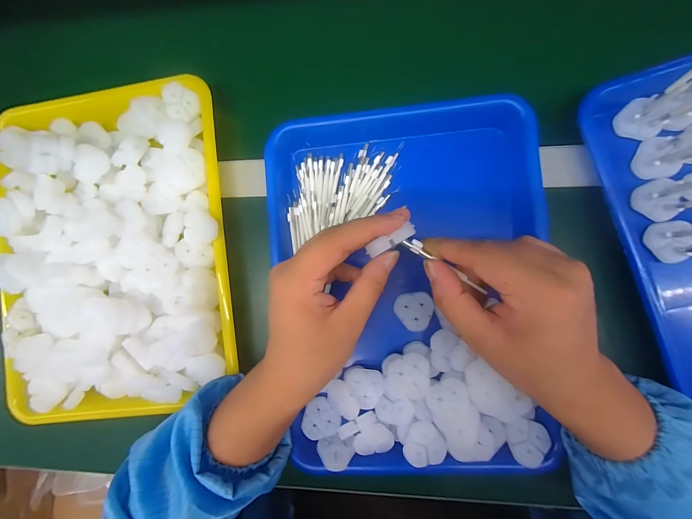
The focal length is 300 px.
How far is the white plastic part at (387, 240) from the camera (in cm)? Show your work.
Edge pixels: (366, 253), (413, 227)
True size ≈ 3.8 cm
Apparent size = √((413 − 366)² + (253 − 227)²) = 54 px
Depth = focal length × true size / apparent size = 300 × 3.8 / 54 = 21.1 cm
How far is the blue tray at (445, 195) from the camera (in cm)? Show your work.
Edge pixels: (412, 106), (412, 473)
True size ≈ 35.2 cm
Apparent size = 473 − 106 = 367 px
Depth = focal length × true size / apparent size = 300 × 35.2 / 367 = 28.8 cm
